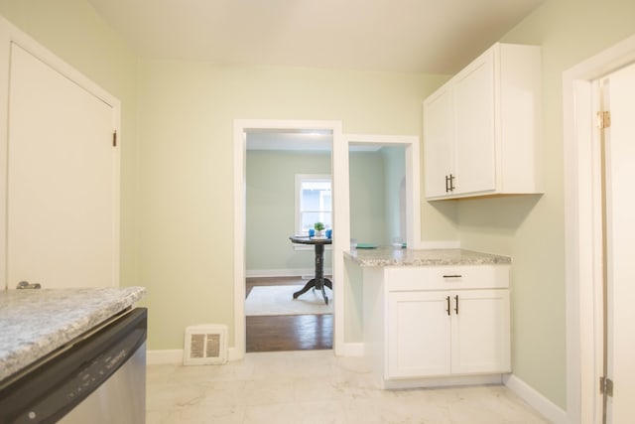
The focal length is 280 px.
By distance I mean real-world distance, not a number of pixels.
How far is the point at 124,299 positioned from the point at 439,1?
220 cm

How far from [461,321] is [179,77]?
2850 millimetres

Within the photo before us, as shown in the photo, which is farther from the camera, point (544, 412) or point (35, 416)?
point (544, 412)

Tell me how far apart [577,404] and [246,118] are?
112 inches

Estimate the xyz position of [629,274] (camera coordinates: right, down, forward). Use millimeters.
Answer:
(1605, 321, 1447)

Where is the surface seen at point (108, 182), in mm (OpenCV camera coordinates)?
(-1416, -202, 1907)

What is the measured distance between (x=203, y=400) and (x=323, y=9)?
8.57ft

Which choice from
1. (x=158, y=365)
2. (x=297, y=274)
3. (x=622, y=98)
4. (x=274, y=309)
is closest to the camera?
(x=622, y=98)

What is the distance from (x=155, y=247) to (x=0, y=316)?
1686mm

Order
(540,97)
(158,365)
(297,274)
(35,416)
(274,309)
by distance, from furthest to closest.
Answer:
(297,274)
(274,309)
(158,365)
(540,97)
(35,416)

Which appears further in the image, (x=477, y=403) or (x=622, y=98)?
(x=477, y=403)

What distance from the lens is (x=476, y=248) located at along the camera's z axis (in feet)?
7.58

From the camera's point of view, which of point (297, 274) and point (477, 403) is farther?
point (297, 274)

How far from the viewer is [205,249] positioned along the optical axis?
2350mm

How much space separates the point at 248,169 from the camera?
566 centimetres

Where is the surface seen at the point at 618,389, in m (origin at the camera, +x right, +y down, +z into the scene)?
(1.54, 0.91, 1.44)

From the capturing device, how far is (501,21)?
1.88 meters

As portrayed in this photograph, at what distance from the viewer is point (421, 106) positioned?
255 centimetres

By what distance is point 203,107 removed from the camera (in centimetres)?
237

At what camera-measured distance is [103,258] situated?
6.05 feet

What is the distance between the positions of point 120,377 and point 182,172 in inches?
73.9

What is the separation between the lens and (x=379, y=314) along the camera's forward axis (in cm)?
195

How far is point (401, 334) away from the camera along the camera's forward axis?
6.12 feet
